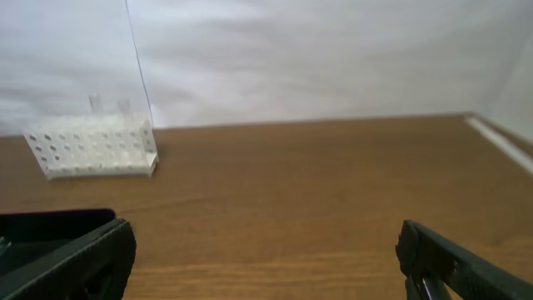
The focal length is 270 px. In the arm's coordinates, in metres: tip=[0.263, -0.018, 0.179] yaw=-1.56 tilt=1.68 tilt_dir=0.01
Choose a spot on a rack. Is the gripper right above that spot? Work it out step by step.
Rack: at (92, 147)
Going straight down, the gripper lands: below the picture
Offset right in the picture ≈ -0.306 m
Offset up in the picture ≈ 0.297 m
Picture right, in the arm's axes = (cos(yaw), sin(yaw)) = (cos(-1.56), sin(-1.56)) = (0.011, -1.000)
Picture up, in the arm's axes = (-sin(yaw), cos(yaw)) = (1.000, 0.011)
Move = offset right × picture right + offset up × picture up = -0.306 × (0.011, -1.000) + 0.297 × (1.000, 0.011) = (0.294, 0.309) m
Goal = tip + move = (0.263, -0.018) + (0.294, 0.309) = (0.557, 0.291) m
Length of the move = √(0.294² + 0.309²) = 0.427 m
Lined up (within 0.02 m)? 0.427 ≥ 0.02, so no
